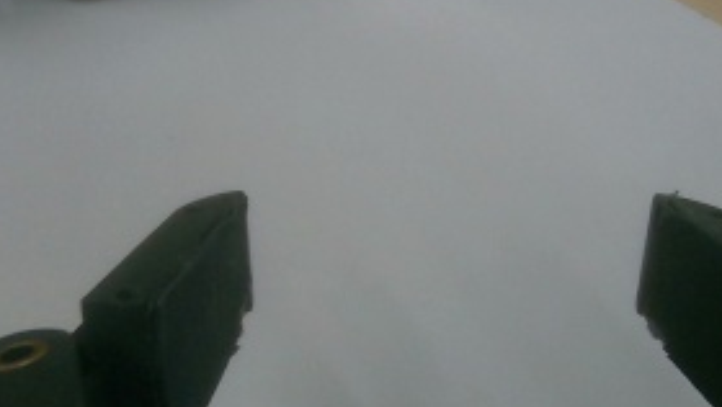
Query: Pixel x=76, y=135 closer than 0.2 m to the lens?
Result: No
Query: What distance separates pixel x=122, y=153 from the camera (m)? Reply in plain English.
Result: 0.250 m.
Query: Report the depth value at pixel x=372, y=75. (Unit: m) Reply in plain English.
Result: 0.298 m from the camera.
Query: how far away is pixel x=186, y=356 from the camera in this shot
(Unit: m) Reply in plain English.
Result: 0.074 m, roughly.
